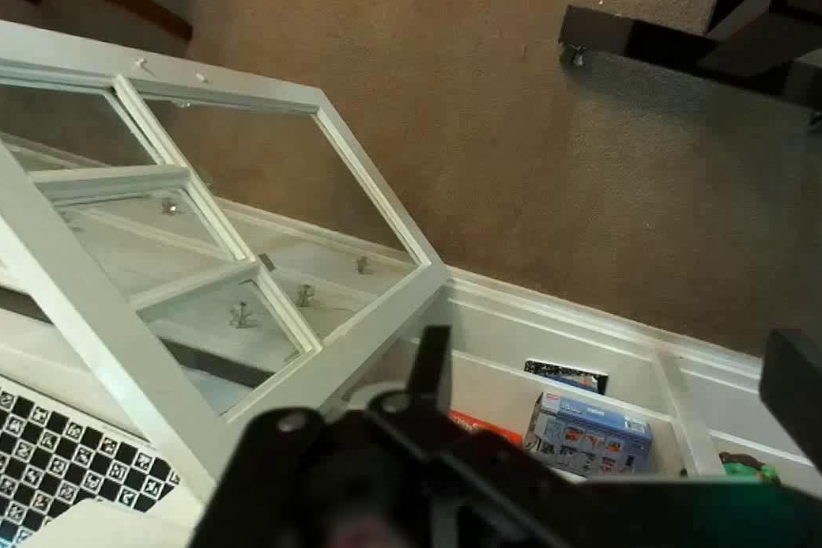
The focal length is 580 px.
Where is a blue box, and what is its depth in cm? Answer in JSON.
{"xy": [583, 440], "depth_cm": 97.6}
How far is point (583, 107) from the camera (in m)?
1.299
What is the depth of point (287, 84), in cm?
112.8
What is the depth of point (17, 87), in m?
0.566
